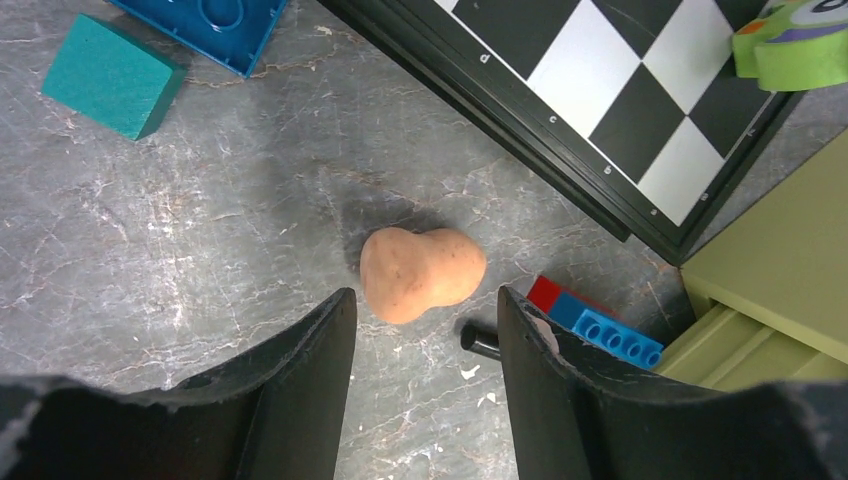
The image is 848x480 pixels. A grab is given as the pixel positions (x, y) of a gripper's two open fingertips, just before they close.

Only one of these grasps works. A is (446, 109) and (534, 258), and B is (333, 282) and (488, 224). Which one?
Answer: B

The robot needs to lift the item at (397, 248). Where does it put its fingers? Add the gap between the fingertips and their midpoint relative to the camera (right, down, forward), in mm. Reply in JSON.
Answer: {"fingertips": [[355, 178], [461, 317]], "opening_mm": 86, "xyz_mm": [-7, 6, 190]}

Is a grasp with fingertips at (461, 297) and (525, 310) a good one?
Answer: No

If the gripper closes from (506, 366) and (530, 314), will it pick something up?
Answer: No

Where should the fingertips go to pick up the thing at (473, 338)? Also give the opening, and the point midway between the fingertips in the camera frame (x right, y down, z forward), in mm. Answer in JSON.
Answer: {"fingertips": [[462, 364], [494, 308]], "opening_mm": 35, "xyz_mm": [25, 50, 226]}

